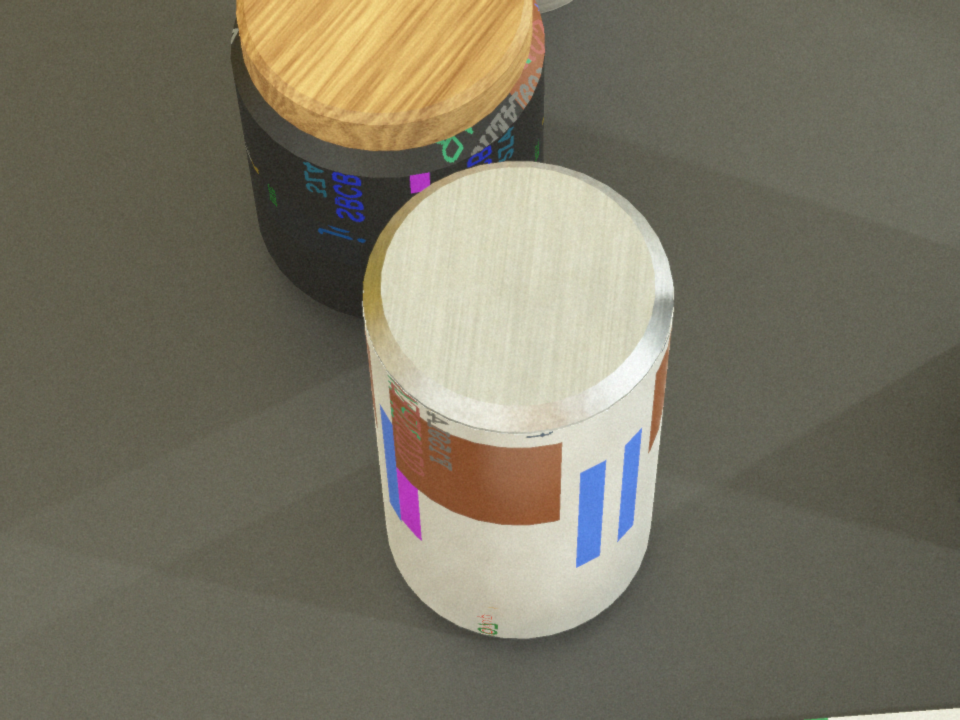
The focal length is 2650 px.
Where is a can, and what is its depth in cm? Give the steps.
Position in the image: (518, 393)
Edge pixels: (373, 400), (663, 400)
Size in pixels = 663 - 373 = 290 px
True size ≈ 6.3 cm
Distance = focal length × true size / size in pixels = 2650 × 6.3 / 290 = 57.6 cm
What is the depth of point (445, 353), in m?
0.551
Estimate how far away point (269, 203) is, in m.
0.665
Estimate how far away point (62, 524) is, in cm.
66.8
